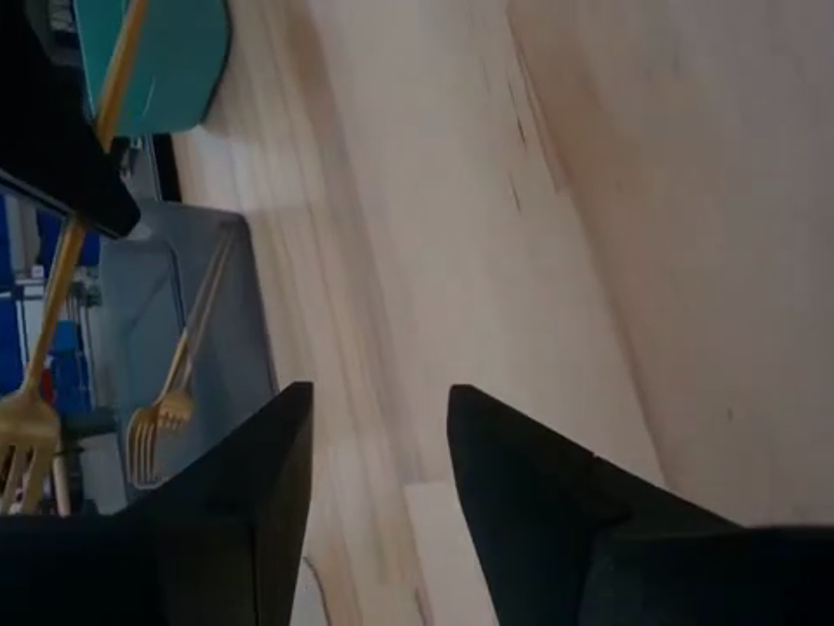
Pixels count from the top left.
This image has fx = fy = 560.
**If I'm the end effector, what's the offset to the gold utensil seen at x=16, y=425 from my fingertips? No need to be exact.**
left by 12cm, down by 4cm, forward by 7cm

